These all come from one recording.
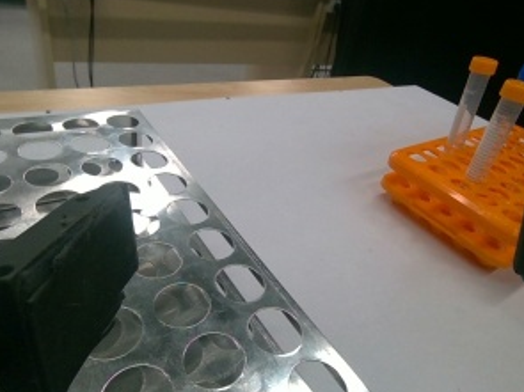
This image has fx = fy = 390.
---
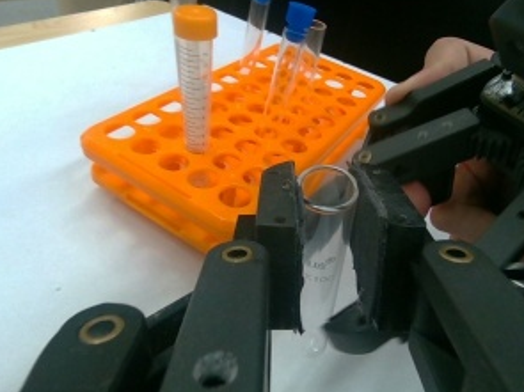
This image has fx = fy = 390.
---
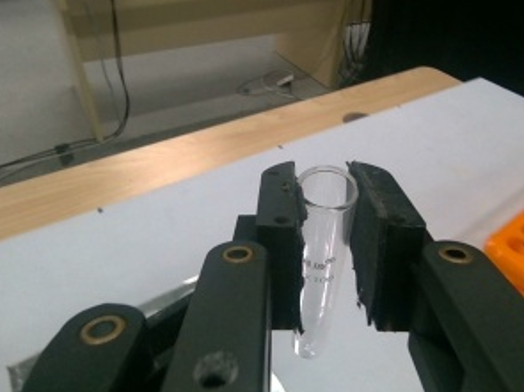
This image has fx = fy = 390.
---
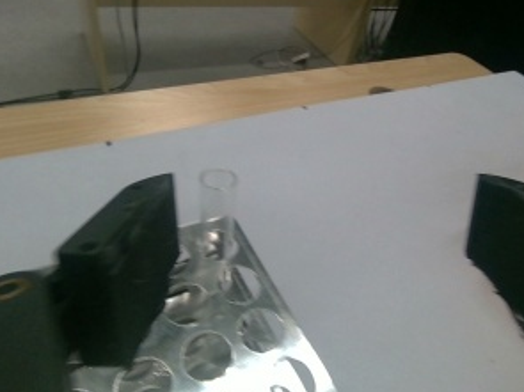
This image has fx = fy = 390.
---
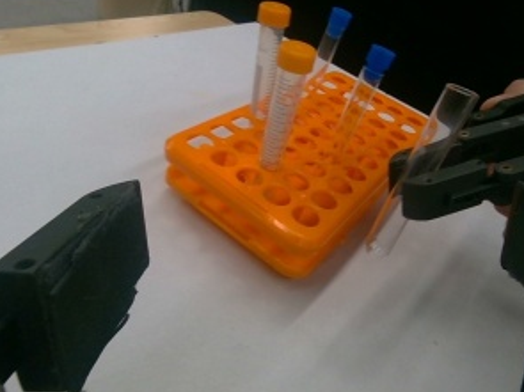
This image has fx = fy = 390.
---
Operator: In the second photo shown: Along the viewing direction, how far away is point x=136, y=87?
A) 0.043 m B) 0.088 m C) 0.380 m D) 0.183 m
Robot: C
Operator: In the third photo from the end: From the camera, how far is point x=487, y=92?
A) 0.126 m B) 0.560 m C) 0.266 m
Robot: B
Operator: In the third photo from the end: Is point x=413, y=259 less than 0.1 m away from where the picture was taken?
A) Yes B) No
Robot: A
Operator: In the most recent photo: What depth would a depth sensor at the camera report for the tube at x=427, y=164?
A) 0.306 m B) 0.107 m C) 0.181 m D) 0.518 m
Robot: C
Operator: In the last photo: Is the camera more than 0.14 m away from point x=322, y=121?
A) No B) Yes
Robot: B
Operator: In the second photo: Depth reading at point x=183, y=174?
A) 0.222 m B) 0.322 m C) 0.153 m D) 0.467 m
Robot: A
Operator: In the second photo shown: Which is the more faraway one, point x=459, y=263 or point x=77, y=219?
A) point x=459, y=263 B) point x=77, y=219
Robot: B
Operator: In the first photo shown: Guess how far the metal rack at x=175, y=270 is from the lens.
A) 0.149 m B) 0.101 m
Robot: A
